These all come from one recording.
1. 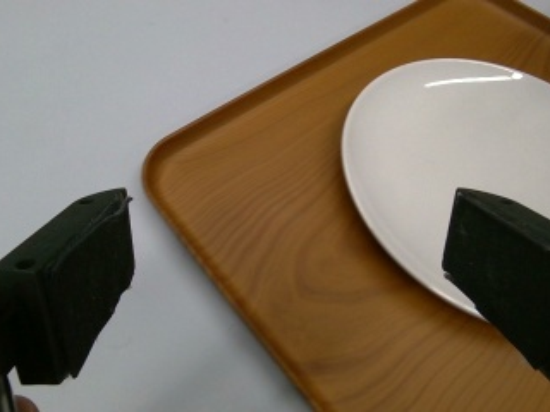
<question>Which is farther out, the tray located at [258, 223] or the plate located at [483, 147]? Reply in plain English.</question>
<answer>Out of the tray located at [258, 223] and the plate located at [483, 147], the one further from the camera is the plate.</answer>
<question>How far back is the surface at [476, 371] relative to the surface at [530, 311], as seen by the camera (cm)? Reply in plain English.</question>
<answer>The depth gap between the surface at [530, 311] and the farther surface at [476, 371] is 11.8 cm.</answer>
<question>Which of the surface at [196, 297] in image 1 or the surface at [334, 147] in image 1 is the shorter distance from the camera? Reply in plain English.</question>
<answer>In the comparison between the surface at [196, 297] in image 1 and the surface at [334, 147] in image 1, the closer to the camera is the surface at [196, 297] in image 1.</answer>
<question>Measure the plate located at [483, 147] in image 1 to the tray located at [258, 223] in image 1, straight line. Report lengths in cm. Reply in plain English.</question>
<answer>The estimated distance from the tray located at [258, 223] in image 1 to the plate located at [483, 147] in image 1 is 17.2 cm.</answer>
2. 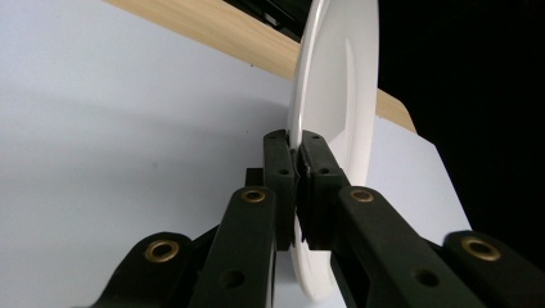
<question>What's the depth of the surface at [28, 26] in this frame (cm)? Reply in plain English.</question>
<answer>The surface at [28, 26] sits 14.2 cm from the camera.</answer>
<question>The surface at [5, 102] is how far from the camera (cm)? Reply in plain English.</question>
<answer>The camera sees the surface at [5, 102] at a depth of 12.2 cm.</answer>
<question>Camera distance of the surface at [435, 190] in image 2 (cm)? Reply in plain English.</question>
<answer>The distance from the camera to the surface at [435, 190] in image 2 is 39.7 cm.</answer>
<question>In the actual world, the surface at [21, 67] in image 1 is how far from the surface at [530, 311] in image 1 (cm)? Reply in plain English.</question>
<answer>The distance of the surface at [21, 67] in image 1 from the surface at [530, 311] in image 1 is about 33.9 cm.</answer>
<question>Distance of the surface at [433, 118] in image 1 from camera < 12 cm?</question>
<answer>no</answer>
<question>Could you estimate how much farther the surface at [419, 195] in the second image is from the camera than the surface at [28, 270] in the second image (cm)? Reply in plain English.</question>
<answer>The offset in depth of the surface at [419, 195] in the second image relative to the surface at [28, 270] in the second image is 24.9 cm.</answer>
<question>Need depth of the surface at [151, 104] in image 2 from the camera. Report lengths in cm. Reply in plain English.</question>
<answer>The distance from the camera to the surface at [151, 104] in image 2 is 16.7 cm.</answer>
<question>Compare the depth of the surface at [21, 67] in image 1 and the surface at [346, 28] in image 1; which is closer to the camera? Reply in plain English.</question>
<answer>From the camera's viewpoint, the closer of the surface at [21, 67] in image 1 and the surface at [346, 28] in image 1 is the surface at [21, 67] in image 1.</answer>
